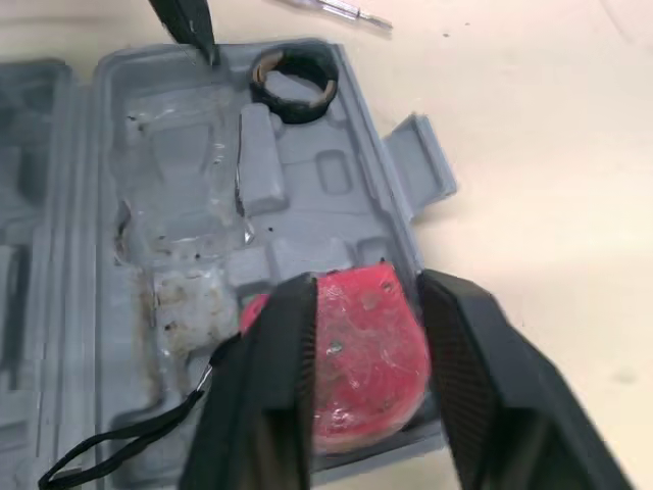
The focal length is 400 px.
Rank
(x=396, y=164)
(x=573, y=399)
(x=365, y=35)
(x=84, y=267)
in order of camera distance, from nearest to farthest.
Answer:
(x=573, y=399) → (x=84, y=267) → (x=396, y=164) → (x=365, y=35)

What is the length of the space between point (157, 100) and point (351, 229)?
4.78 inches

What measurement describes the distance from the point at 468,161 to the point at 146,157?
16.0 centimetres

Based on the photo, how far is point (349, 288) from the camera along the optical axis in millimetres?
145

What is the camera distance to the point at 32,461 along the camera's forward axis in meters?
0.130

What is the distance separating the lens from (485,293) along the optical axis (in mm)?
78

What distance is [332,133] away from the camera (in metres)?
0.199

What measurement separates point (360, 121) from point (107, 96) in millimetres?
122

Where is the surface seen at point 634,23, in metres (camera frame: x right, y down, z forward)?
(0.206, -0.150, 0.271)

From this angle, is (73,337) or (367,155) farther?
(367,155)

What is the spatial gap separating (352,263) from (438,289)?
0.268 ft

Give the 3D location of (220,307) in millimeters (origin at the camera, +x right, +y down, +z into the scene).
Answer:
(-43, 25, 158)

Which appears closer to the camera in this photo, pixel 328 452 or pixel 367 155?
pixel 328 452

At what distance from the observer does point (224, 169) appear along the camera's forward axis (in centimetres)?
18.7

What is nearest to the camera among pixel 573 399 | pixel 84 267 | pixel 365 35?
pixel 573 399

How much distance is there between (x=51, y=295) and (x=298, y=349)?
0.135m

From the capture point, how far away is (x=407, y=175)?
0.181 metres

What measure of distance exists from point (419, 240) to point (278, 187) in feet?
0.225

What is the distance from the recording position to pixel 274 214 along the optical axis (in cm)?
17.6

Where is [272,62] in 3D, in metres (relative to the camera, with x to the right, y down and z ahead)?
(-0.030, -0.096, 0.208)

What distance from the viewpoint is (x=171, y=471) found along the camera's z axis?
132mm

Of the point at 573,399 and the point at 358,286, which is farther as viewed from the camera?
the point at 358,286

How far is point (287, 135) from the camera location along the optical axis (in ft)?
0.646
